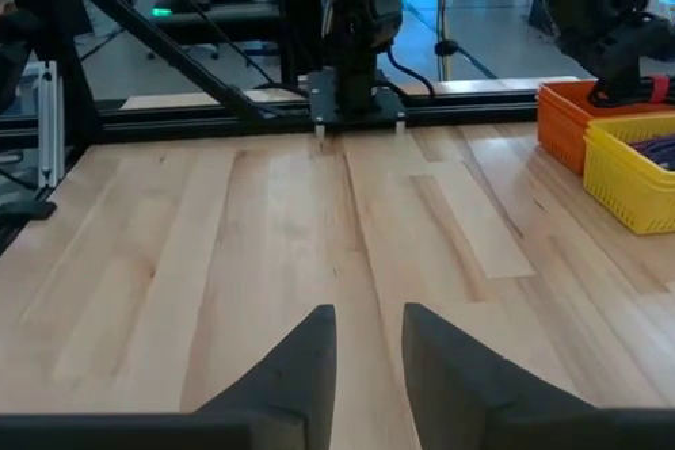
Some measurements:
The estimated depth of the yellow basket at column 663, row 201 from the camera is 36 cm.
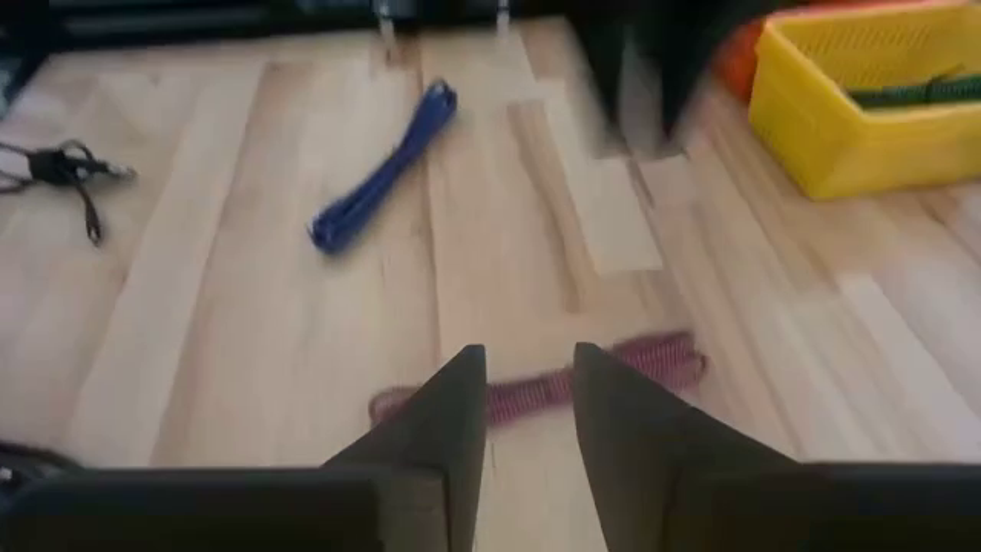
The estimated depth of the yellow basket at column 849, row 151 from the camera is 28 cm.
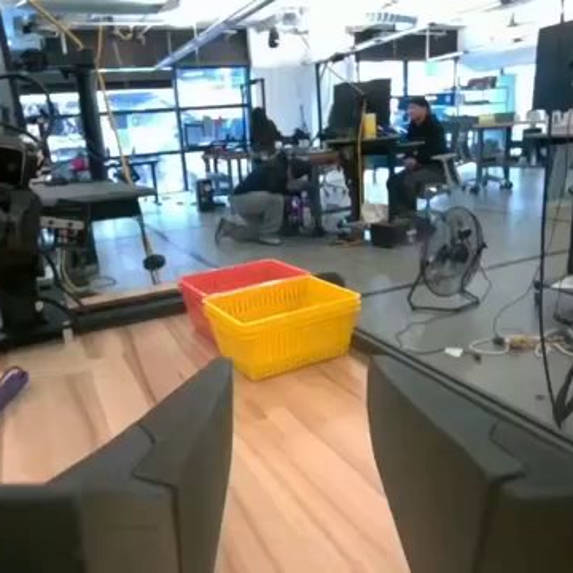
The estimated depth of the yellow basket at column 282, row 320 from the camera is 54 cm.
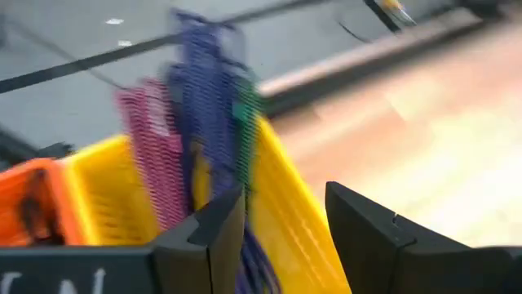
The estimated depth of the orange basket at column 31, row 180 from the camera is 14 cm.
